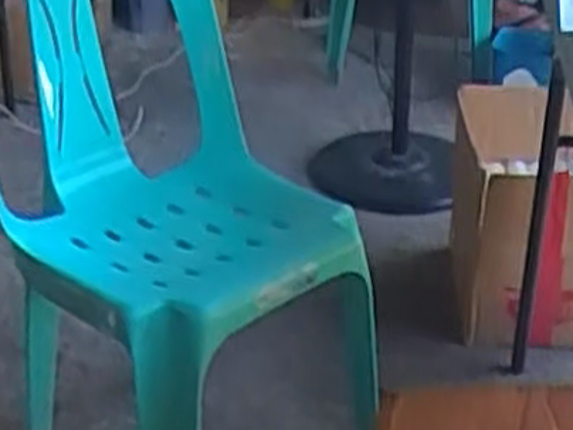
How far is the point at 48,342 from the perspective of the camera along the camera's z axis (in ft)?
5.662

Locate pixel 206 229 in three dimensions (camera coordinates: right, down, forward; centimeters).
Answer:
(-10.3, 1.9, 139.7)

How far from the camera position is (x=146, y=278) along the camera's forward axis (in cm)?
125.4

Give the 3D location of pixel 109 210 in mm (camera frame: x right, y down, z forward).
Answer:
(-229, -5, 1422)

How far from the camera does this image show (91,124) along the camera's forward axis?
1.401 metres

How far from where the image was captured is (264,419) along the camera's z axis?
5.204ft

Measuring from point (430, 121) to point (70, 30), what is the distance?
122.1cm

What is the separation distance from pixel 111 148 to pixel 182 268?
220 millimetres

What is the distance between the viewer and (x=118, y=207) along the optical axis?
1.426 meters

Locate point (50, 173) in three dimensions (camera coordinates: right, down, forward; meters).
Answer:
(-0.294, -0.050, 1.370)

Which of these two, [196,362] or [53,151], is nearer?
[196,362]

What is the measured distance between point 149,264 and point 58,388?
1.729 ft

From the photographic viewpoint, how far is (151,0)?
107.26 inches

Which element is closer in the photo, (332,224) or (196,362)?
(196,362)

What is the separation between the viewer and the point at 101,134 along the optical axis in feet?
4.628

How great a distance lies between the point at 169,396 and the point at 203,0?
0.487m

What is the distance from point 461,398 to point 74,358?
0.883 meters

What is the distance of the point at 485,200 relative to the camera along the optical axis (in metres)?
1.707

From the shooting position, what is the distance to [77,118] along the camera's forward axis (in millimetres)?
1386

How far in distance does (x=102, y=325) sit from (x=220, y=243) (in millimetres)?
225
